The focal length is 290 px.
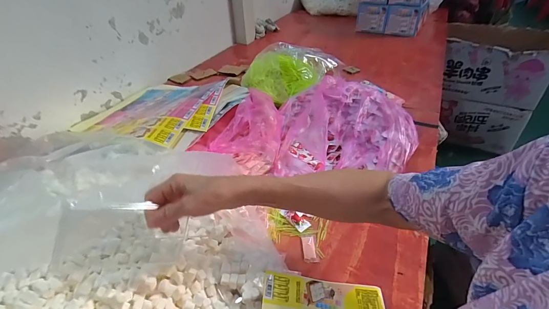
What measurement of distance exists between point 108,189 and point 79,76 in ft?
1.683

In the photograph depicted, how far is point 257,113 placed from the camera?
0.673m

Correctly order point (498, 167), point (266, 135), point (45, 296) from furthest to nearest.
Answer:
1. point (266, 135)
2. point (45, 296)
3. point (498, 167)

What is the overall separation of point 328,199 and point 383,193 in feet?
0.235

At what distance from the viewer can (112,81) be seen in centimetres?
90.8

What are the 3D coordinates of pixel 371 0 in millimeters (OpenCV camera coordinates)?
(483, -769, 1433)

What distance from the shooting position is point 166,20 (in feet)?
3.422

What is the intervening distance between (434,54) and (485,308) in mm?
1227

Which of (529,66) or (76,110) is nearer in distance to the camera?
(76,110)

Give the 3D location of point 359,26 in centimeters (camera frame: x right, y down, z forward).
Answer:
(45.6, -68.5, 153.8)

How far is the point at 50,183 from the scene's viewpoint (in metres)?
0.502

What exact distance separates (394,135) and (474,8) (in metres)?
2.025

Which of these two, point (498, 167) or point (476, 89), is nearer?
point (498, 167)

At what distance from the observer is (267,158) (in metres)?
0.618

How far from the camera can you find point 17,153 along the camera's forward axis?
698 mm

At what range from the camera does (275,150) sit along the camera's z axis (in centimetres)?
62.0

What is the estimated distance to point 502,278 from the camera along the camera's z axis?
254 mm

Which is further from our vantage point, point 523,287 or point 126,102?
point 126,102

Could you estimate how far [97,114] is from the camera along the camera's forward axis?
88.6 centimetres

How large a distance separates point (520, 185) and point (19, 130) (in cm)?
96.3

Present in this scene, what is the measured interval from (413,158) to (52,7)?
0.952 m

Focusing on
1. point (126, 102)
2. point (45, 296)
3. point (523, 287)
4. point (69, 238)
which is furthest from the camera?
point (126, 102)

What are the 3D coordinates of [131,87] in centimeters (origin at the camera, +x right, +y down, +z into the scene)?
(-48.2, -22.5, 96.9)
